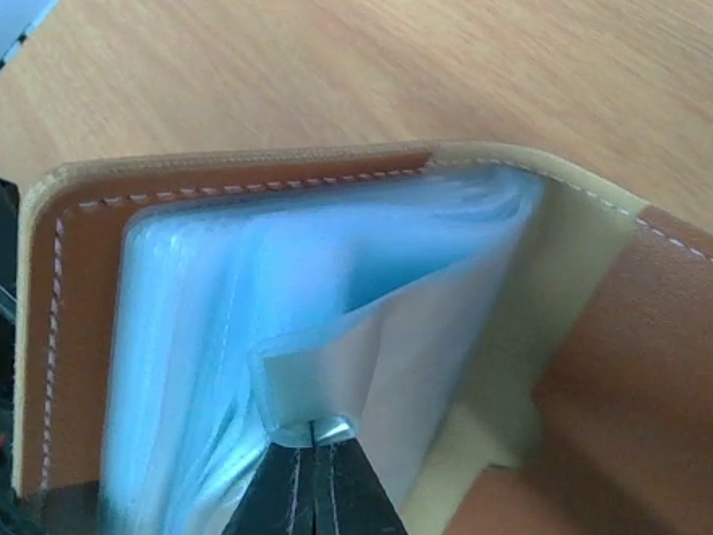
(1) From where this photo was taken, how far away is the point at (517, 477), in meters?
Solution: 0.247
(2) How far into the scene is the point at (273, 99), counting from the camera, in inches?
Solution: 14.0
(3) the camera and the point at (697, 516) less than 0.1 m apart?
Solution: no
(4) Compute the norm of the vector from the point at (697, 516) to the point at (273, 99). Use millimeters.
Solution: 274
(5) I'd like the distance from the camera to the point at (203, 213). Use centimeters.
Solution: 9.0
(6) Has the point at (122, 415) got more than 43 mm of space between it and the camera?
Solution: yes
